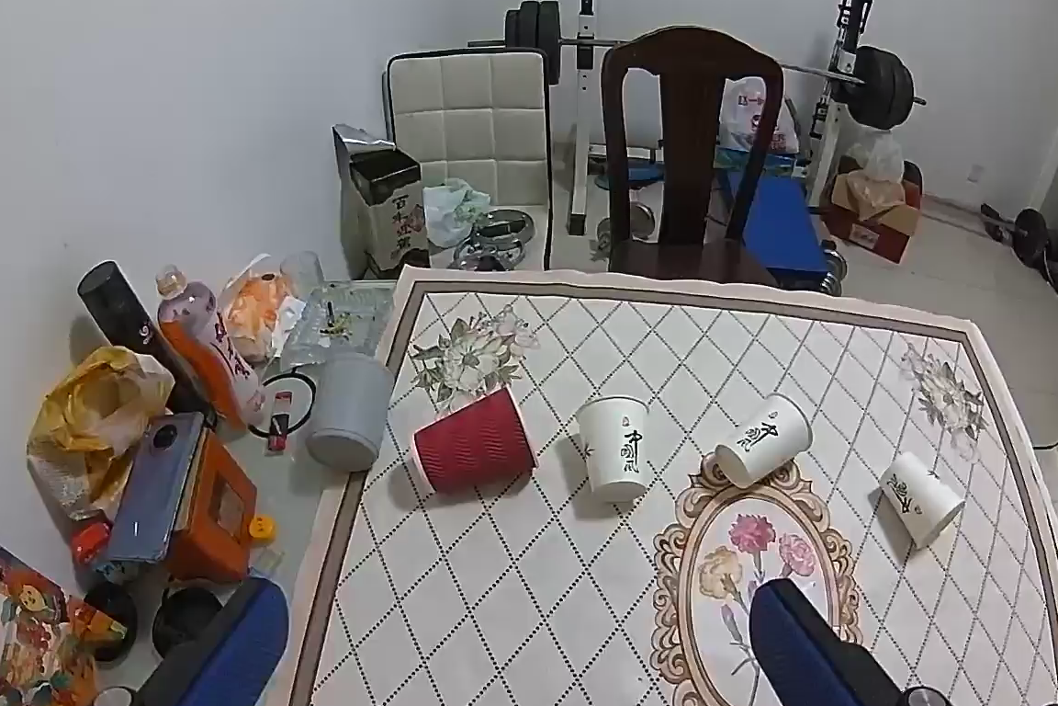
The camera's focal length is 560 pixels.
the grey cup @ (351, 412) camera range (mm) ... 553
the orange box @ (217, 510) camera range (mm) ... 485
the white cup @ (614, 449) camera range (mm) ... 524
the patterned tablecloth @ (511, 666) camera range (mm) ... 462
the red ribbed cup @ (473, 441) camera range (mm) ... 524
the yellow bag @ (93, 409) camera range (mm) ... 443
